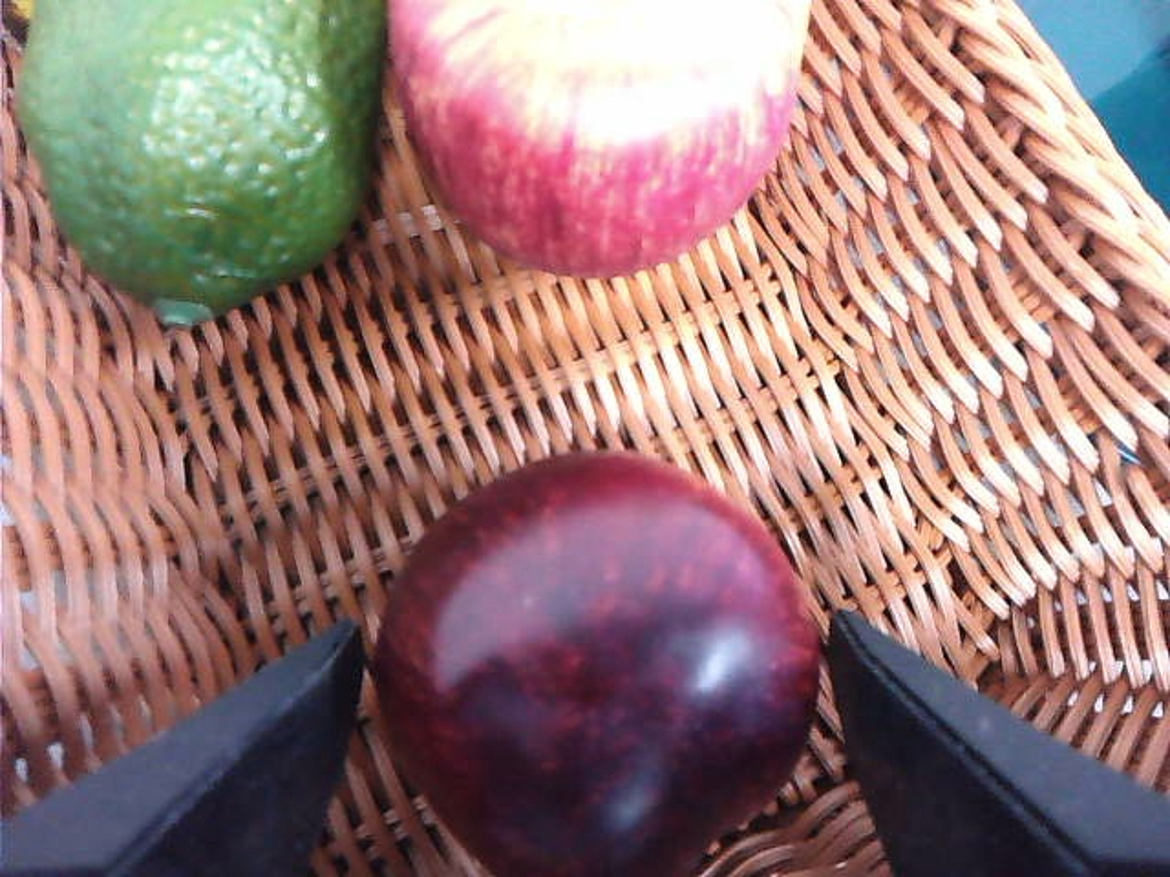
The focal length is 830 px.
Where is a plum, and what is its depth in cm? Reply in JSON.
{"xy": [596, 669], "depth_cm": 9.8}
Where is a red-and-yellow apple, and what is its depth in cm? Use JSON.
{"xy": [585, 126], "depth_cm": 11.7}
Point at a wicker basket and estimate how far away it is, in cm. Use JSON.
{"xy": [878, 368], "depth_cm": 17.0}
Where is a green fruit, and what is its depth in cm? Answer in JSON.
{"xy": [192, 139], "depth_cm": 12.6}
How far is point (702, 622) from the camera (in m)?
0.101
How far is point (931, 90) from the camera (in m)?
0.145
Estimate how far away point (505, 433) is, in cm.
16.9
